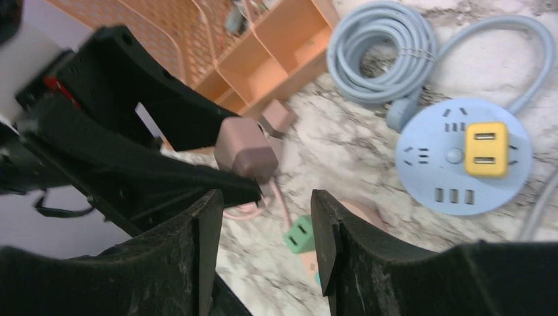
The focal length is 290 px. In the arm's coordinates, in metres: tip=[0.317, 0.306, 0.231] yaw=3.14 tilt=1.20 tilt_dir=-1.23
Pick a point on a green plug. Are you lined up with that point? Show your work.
Green plug: pixel (299, 236)
Where the gripper would land if lowered straight down: (401, 204)
Gap right in the image ~ -0.087 m
Gap up in the image ~ -0.032 m
Image right, in the arm's axes = (cos(yaw), sin(yaw)) = (cos(3.14), sin(3.14)) = (-1.000, 0.002)
Image up, in the arm's axes = (-sin(yaw), cos(yaw)) = (-0.002, -1.000)
Move = gap right * image right + gap up * image up = -0.087 * (-1.000, 0.002) + (-0.032) * (-0.002, -1.000) = (0.087, 0.032) m
New position = tip + move = (0.317, 0.306) + (0.087, 0.032) = (0.404, 0.338) m
Length of the move = sqrt(0.087**2 + 0.032**2) = 0.093 m
Lined up (within 0.02 m)? 0.093 >= 0.02, so no
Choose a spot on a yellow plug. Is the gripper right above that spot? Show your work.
Yellow plug: pixel (487, 146)
Where the gripper would land if lowered straight down: (401, 204)
Gap right in the image ~ 0.088 m
Gap up in the image ~ 0.037 m
Image right, in the arm's axes = (cos(yaw), sin(yaw)) = (cos(3.14), sin(3.14)) = (-1.000, 0.002)
Image up, in the arm's axes = (-sin(yaw), cos(yaw)) = (-0.002, -1.000)
Move = gap right * image right + gap up * image up = 0.088 * (-1.000, 0.002) + 0.037 * (-0.002, -1.000) = (-0.088, -0.037) m
New position = tip + move = (0.317, 0.306) + (-0.088, -0.037) = (0.229, 0.269) m
Length of the move = sqrt((-0.088)**2 + (-0.037)**2) = 0.095 m
Lined up (within 0.02 m)? 0.095 >= 0.02, so no
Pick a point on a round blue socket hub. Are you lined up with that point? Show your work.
Round blue socket hub: pixel (452, 192)
Where the gripper would land if lowered straight down: (401, 204)
Gap right in the image ~ 0.054 m
Gap up in the image ~ 0.008 m
Image right, in the arm's axes = (cos(yaw), sin(yaw)) = (cos(3.14), sin(3.14)) = (-1.000, 0.002)
Image up, in the arm's axes = (-sin(yaw), cos(yaw)) = (-0.002, -1.000)
Move = gap right * image right + gap up * image up = 0.054 * (-1.000, 0.002) + 0.008 * (-0.002, -1.000) = (-0.054, -0.008) m
New position = tip + move = (0.317, 0.306) + (-0.054, -0.008) = (0.263, 0.298) m
Length of the move = sqrt((-0.054)**2 + (-0.008)**2) = 0.055 m
Lined up (within 0.02 m)? 0.055 >= 0.02, so no
